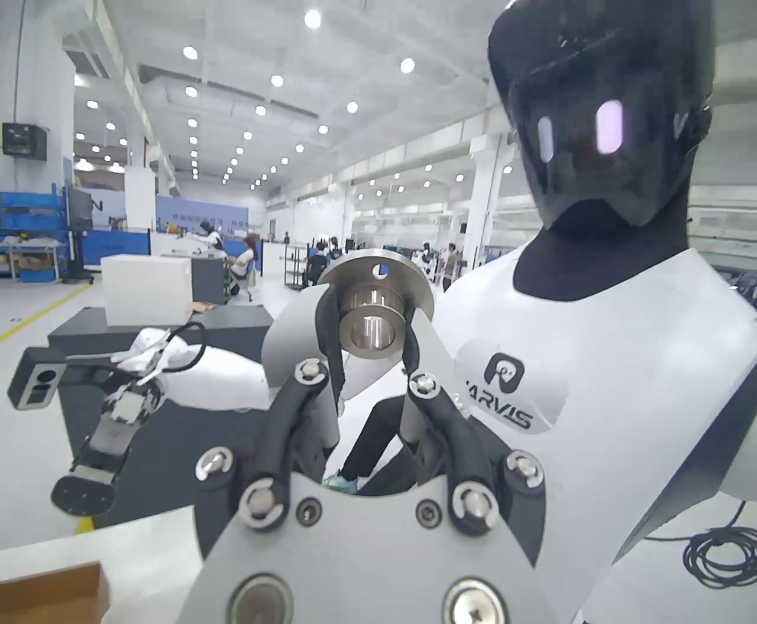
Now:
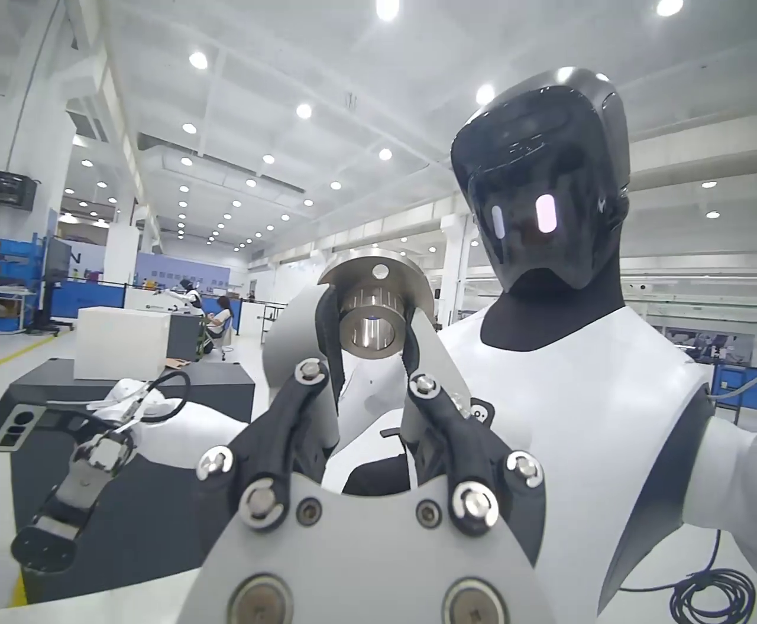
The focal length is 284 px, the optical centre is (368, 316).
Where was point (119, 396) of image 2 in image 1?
[142, 347]
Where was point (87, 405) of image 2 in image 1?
[112, 357]
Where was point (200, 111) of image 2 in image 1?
[200, 31]
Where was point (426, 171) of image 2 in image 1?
[454, 84]
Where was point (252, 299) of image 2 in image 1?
[273, 239]
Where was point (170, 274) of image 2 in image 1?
[190, 217]
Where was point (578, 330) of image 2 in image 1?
[632, 276]
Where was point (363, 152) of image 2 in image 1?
[382, 64]
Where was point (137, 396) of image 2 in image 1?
[157, 347]
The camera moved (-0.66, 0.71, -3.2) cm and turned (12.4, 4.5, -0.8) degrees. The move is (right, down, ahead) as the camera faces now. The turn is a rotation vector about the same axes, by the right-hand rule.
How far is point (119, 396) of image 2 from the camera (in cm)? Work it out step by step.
Same point in image 1: (142, 347)
Lens distortion: too large to triangulate
Depth by eye: about 40.0 cm
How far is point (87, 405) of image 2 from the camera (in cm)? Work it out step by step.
Same point in image 1: (112, 357)
Lens distortion: too large to triangulate
Depth by eye: about 35.5 cm
